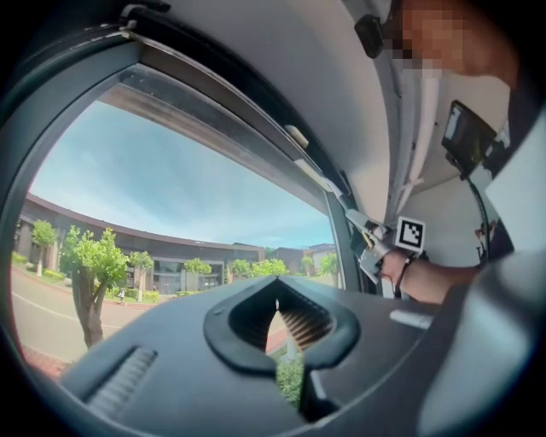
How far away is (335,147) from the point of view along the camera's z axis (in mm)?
453

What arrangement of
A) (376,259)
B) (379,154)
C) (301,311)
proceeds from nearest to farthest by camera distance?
(301,311)
(376,259)
(379,154)

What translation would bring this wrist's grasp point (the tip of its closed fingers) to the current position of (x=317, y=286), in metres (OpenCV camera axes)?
(0.024, -0.002, -0.023)

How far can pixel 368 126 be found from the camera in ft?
1.145

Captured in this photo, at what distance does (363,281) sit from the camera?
1.351ft

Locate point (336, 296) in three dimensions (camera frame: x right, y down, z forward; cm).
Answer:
(4.0, 5.1, 7.1)

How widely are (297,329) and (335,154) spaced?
1.949ft

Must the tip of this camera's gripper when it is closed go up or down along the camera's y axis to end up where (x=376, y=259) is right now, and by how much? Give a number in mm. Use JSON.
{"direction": "down", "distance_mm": 47}

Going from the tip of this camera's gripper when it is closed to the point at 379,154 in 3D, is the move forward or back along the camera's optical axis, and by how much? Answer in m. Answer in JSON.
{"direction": "forward", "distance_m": 0.352}

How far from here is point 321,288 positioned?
3.24 inches

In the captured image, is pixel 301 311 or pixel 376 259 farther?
pixel 376 259

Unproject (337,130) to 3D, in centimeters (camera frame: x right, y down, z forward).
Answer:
(22.3, -30.7, 38.1)

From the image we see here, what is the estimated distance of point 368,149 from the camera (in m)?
0.447

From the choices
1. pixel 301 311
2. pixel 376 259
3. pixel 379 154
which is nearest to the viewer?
pixel 301 311

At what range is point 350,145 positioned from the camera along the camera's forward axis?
0.438m

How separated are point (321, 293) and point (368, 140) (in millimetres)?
594

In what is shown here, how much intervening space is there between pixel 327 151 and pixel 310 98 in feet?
0.758

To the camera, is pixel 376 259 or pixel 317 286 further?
pixel 376 259

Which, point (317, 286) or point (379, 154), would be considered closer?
point (317, 286)

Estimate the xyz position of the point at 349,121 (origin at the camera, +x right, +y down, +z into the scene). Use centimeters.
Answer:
(25.4, -32.3, 34.3)

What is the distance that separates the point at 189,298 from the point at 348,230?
1.799ft

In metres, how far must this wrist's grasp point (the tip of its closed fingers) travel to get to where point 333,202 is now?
0.512

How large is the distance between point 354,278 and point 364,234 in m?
0.252

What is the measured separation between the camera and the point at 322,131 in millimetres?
392

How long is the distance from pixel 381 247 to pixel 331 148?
40.7 centimetres

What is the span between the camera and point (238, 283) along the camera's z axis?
0.296 ft

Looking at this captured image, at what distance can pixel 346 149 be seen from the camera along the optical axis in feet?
1.510
